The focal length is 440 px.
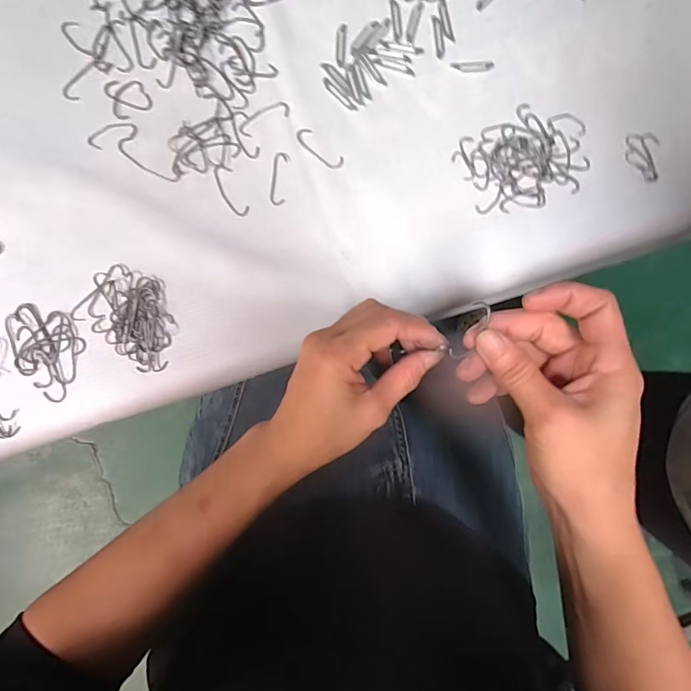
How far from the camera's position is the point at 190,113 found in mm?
331

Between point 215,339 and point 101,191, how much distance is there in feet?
0.45

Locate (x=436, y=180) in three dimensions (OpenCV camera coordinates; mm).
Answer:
(71, -129, 346)

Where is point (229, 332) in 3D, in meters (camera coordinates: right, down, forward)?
(-0.087, -0.009, 0.330)

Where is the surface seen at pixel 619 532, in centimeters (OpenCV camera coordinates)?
(13.4, 9.2, 21.6)

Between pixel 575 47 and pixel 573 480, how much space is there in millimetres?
344

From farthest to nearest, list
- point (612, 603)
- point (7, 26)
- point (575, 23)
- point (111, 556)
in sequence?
point (575, 23), point (7, 26), point (111, 556), point (612, 603)

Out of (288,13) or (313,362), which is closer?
(313,362)

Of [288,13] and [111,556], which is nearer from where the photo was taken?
[111,556]

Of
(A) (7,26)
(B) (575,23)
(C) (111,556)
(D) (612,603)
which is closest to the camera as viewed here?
(D) (612,603)

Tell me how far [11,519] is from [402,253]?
1.25m

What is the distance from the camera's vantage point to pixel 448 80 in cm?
34.5

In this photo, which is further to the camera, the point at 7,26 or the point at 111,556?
the point at 7,26

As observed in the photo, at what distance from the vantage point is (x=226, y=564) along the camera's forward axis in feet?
1.06

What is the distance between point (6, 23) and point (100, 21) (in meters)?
0.07

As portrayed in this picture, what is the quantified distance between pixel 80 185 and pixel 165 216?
64 millimetres

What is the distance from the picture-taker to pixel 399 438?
0.40 meters

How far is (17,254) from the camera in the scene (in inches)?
12.55

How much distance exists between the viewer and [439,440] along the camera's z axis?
1.418ft

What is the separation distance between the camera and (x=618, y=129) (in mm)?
358

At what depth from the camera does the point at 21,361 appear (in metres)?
0.32

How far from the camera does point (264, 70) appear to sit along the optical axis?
336 mm

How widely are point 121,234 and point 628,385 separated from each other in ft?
1.10
